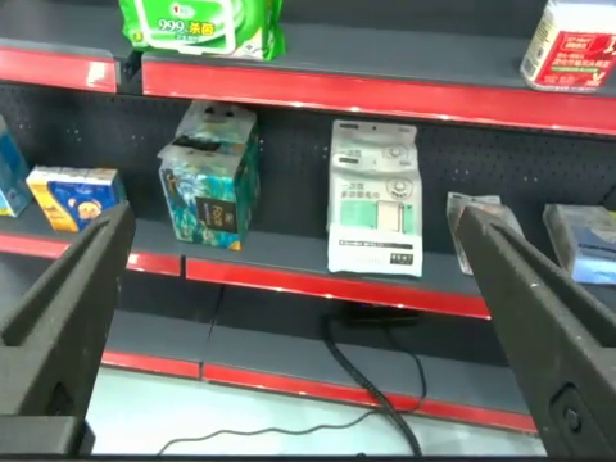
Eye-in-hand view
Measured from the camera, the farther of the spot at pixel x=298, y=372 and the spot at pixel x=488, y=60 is the spot at pixel x=298, y=372.
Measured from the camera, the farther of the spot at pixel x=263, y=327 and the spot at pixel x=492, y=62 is the spot at pixel x=263, y=327.
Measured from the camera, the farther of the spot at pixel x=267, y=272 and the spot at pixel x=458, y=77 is the spot at pixel x=267, y=272.
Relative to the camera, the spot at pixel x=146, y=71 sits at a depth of 50.7cm.
